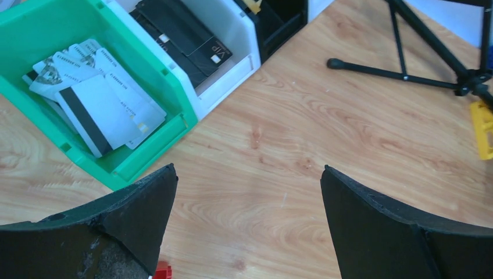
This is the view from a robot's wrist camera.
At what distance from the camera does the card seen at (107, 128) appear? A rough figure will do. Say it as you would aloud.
two hundred eighty-two millimetres
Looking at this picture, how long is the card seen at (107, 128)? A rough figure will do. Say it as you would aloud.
eighty-five millimetres
